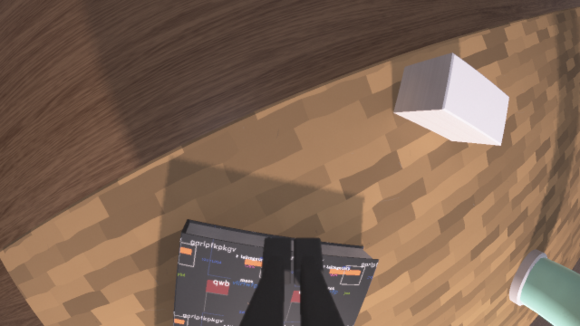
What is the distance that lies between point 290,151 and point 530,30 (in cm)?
37.2

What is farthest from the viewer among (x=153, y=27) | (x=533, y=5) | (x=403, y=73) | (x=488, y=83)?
(x=533, y=5)

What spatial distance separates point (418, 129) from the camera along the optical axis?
0.212m

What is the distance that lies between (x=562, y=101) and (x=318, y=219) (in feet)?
1.423

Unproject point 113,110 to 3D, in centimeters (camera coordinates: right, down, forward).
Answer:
(-62.6, -18.5, 82.7)

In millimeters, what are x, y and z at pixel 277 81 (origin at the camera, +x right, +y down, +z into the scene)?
(-43, -288, 938)

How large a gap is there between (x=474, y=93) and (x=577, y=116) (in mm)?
415

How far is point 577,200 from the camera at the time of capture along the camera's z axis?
0.322 m

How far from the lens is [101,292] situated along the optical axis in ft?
0.568

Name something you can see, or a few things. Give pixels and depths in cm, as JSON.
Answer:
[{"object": "block", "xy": [452, 100], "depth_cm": 14.9}]

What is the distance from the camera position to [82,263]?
0.168 meters

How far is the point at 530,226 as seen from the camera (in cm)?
27.7

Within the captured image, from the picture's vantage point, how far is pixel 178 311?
162mm

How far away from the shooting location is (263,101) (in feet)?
3.072

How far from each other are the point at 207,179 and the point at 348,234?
11.6 centimetres

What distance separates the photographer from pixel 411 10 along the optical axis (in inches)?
39.88

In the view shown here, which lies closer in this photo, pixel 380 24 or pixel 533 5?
pixel 380 24
